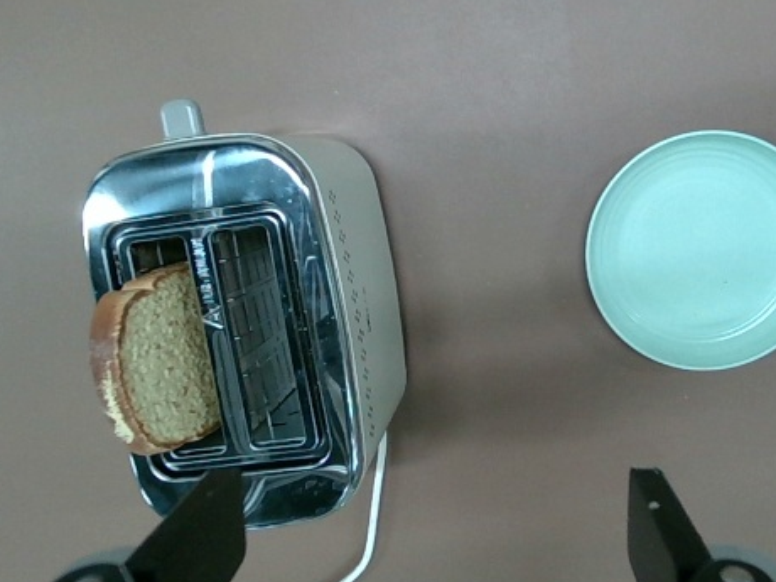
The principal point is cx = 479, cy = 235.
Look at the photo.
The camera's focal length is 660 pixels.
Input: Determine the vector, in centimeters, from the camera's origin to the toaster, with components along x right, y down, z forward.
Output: (-12.2, -0.9, 38.6)
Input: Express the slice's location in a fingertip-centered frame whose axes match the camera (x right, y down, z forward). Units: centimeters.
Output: (-17.9, 1.9, 21.4)
